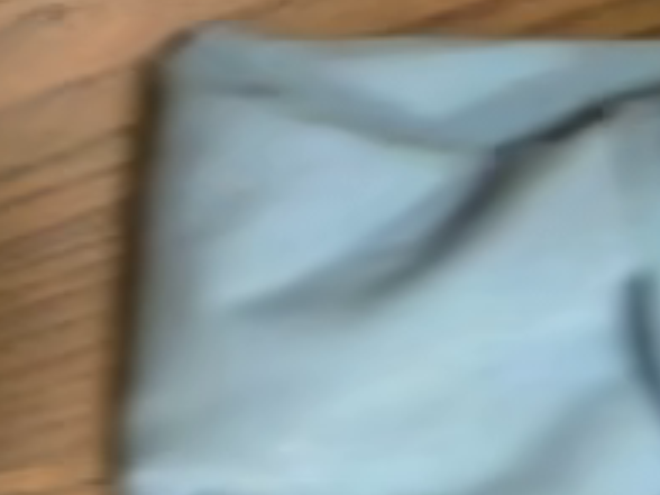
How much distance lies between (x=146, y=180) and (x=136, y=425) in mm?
65

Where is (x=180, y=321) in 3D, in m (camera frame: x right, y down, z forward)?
(-0.040, 0.020, 0.289)

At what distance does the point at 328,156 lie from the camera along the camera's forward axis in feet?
0.97

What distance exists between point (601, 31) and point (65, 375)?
172 millimetres

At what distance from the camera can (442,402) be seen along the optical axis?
31.9 centimetres

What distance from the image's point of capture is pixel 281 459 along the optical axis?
0.30 metres

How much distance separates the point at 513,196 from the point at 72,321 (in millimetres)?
125

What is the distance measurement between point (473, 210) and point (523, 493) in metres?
0.08

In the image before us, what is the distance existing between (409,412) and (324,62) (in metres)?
0.10

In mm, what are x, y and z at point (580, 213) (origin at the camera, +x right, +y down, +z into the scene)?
(66, -10, 326)

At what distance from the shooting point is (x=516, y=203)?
31.8cm

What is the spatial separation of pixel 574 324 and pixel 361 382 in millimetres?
63

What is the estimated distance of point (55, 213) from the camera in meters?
0.27

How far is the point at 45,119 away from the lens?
0.877 ft

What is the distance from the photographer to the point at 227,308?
0.960ft

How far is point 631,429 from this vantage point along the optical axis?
339mm

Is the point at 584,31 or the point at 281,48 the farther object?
the point at 584,31

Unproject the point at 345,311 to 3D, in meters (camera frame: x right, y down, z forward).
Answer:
(0.003, 0.017, 0.305)

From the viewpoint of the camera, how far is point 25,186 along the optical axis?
268 mm
